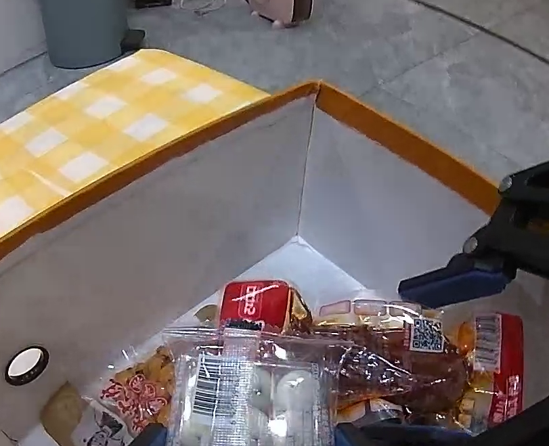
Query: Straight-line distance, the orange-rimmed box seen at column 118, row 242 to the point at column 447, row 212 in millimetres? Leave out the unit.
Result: 145
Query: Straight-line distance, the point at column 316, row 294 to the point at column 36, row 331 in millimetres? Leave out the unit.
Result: 155
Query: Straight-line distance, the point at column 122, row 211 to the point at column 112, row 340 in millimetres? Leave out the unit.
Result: 74
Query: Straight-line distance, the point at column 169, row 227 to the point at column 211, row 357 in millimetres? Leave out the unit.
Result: 84
